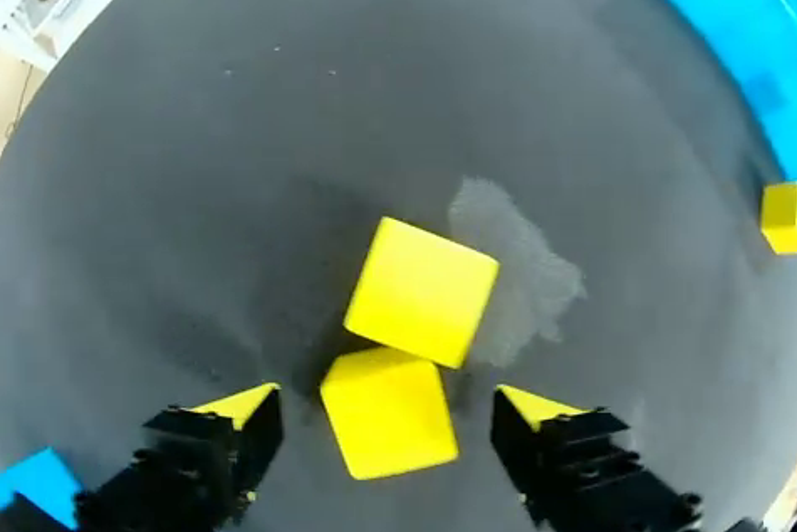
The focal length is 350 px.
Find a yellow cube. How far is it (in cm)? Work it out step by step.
Pixel: (423, 289)
Edges: (361, 272), (481, 315)
Size in the image = √((481 - 361)² + (315 - 272)²) = 127 px
Physical size ≈ 3.2 cm
Distance = focal length × physical size / size in the image = 350 × 3.2 / 127 = 8.8 cm
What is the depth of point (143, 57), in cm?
11.5
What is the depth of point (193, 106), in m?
0.115
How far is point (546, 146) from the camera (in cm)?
11.5
